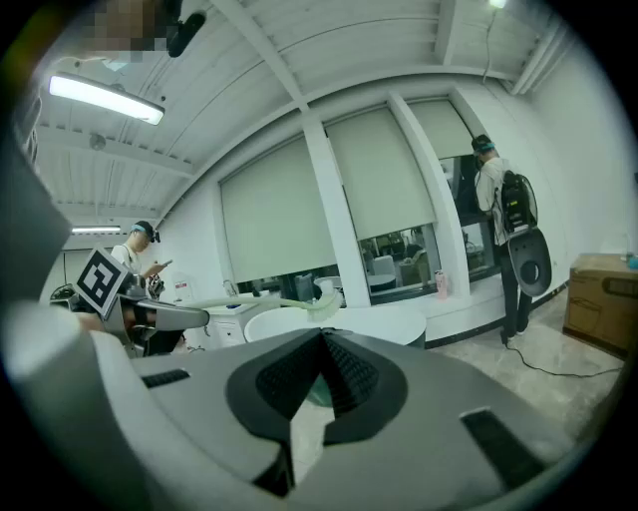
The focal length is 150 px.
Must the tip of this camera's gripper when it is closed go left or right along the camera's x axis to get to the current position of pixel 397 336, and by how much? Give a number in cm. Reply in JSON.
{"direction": "right", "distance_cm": 63.5}

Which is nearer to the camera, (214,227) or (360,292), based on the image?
(360,292)

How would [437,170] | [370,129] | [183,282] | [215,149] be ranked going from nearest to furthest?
[437,170]
[370,129]
[215,149]
[183,282]

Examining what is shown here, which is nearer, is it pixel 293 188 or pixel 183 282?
pixel 293 188

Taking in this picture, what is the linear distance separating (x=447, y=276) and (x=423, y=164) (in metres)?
1.05

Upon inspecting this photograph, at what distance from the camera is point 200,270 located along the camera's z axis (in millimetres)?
2013

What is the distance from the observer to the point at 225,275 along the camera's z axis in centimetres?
188.5

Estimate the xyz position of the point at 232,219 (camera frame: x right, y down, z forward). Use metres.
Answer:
(-1.231, -0.494, 1.936)

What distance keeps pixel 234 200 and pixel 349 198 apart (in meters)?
1.59

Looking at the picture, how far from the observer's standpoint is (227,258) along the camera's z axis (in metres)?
1.96

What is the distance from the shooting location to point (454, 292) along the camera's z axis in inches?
43.25

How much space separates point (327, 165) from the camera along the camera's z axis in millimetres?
1345

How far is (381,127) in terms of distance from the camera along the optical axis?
127.1 cm

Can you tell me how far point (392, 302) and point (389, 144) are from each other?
5.351ft

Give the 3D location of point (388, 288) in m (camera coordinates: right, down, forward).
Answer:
(0.760, 0.389, 1.576)

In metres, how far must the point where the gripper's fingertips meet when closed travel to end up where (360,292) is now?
1.29

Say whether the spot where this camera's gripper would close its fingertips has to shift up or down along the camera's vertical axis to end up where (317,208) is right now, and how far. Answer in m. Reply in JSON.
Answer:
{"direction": "up", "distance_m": 0.526}

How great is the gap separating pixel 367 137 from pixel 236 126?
155.3cm

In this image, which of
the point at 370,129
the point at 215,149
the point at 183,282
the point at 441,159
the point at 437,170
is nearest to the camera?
the point at 437,170

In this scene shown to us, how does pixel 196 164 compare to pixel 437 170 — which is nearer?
pixel 437 170

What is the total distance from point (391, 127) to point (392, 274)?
63.34 inches

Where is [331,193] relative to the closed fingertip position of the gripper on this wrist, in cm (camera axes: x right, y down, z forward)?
(11.4, -62.0, 124.0)

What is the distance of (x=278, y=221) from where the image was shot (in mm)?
1677

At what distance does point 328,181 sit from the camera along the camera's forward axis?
134.9 centimetres

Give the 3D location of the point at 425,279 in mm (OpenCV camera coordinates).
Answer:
(1141, 282, 1437)

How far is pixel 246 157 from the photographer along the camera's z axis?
1.70 metres

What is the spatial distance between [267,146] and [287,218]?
101.7 centimetres
